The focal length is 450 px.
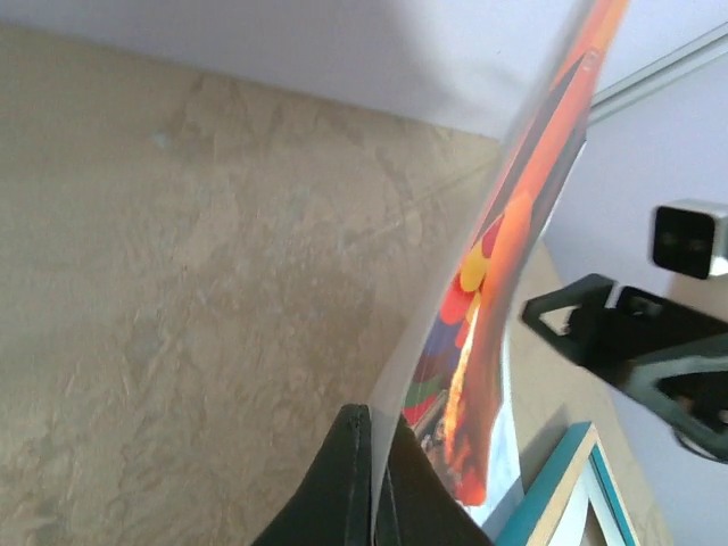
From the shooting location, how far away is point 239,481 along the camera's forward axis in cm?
16.4

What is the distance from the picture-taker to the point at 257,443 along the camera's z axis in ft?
0.574

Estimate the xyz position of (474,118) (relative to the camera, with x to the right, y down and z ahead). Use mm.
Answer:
(119, -170, 483)

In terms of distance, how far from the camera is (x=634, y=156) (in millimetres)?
587

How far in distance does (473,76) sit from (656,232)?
0.192 m

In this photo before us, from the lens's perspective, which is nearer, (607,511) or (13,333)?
(13,333)

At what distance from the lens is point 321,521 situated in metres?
0.052

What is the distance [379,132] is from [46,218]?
0.252 meters

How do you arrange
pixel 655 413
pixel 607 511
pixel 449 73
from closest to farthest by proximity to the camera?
1. pixel 655 413
2. pixel 449 73
3. pixel 607 511

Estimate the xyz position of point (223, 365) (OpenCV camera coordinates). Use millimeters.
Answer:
(-56, 36, 176)

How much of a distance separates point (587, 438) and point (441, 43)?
36.2cm

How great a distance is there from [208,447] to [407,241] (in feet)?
0.664

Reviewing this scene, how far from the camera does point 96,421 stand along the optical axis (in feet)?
0.447

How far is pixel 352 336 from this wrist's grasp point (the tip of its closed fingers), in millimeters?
145

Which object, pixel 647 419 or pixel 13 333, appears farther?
pixel 647 419

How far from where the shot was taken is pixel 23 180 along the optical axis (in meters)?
0.145

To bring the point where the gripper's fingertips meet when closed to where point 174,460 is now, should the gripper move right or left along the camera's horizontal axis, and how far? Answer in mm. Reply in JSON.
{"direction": "left", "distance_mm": 66}

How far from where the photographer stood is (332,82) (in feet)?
0.957

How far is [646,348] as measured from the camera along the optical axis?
0.905 ft

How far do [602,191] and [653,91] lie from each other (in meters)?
0.135

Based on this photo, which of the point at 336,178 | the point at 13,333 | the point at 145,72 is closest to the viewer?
the point at 13,333

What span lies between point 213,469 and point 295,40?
0.690 feet

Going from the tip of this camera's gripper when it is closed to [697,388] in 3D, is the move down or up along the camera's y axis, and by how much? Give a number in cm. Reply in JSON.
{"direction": "down", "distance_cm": 2.6}

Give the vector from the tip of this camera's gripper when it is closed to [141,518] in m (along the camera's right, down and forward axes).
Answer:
(-0.071, 0.042, 0.041)

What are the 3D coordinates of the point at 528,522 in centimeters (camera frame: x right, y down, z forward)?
(10.6, 16.2, 28.7)

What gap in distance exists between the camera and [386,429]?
0.258 feet

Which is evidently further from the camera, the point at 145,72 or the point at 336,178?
the point at 336,178
